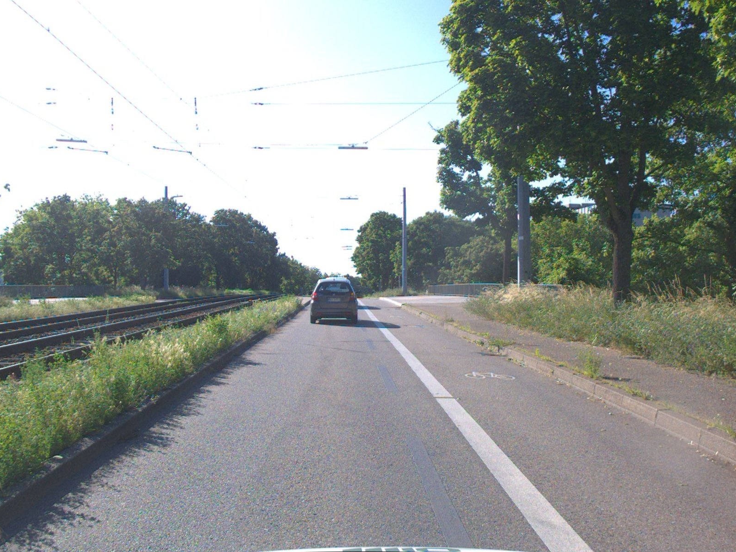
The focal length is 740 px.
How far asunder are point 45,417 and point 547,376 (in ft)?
27.4

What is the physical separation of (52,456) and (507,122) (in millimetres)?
12426

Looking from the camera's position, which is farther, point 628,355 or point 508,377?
point 628,355

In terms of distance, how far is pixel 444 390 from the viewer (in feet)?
33.8

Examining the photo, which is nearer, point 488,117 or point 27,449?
point 27,449

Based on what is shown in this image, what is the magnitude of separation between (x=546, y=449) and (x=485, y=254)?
6238cm

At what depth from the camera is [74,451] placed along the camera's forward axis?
19.9 feet

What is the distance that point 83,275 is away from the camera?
74.5 meters

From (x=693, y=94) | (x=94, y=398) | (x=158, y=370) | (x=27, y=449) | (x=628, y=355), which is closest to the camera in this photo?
(x=27, y=449)

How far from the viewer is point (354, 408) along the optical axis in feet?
28.9

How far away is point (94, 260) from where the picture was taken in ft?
249

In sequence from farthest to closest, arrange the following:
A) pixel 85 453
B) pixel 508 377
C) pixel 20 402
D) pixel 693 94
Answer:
pixel 693 94, pixel 508 377, pixel 20 402, pixel 85 453

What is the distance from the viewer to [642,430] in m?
7.78

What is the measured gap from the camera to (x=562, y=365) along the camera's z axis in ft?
40.1

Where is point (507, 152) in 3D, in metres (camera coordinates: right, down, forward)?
(3.26, -2.74, 17.36)

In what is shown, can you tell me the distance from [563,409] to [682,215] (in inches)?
629

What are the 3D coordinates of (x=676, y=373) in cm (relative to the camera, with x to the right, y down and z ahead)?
(446, 135, 1078)

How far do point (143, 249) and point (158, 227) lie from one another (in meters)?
3.74

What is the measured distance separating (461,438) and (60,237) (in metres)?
72.3

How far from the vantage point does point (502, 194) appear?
1205 inches

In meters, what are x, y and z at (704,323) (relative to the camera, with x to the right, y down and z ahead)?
(5.27, 0.71, 11.67)

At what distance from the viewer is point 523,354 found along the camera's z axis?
567 inches

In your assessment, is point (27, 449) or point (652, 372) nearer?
point (27, 449)
